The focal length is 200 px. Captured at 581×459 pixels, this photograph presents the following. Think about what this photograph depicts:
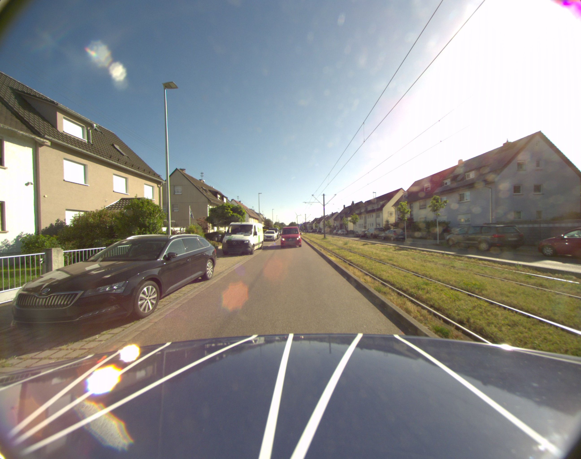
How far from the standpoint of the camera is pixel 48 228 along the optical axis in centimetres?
1012

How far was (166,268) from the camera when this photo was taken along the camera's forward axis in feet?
14.6

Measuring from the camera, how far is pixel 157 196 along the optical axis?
18317 mm

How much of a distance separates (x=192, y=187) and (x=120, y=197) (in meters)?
16.0

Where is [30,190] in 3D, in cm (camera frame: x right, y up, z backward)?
(-1223, 194, -956)

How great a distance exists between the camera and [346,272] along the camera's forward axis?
8.06 m

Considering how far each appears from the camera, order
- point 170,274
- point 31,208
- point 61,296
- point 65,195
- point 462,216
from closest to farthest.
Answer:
point 61,296, point 170,274, point 31,208, point 65,195, point 462,216

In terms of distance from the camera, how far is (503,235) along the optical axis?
12876 mm

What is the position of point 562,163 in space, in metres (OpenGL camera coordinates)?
(30.14, 7.55, -22.74)

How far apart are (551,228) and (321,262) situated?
15.8 m

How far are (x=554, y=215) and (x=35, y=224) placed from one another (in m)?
43.7

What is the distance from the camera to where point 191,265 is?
17.8 feet

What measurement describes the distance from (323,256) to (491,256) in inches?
394

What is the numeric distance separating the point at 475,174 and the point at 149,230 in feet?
121

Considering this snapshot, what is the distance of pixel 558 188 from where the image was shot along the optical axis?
22767 mm

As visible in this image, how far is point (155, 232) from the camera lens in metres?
9.07

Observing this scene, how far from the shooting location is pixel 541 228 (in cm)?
1382

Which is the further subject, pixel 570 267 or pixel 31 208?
pixel 31 208

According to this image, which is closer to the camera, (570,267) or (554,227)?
(570,267)

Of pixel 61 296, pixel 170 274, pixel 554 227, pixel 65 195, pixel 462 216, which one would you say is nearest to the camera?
pixel 61 296

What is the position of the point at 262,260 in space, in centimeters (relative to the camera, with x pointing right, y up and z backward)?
(-166, -162, -1151)

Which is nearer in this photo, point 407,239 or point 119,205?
point 119,205

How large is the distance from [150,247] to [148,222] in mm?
5570
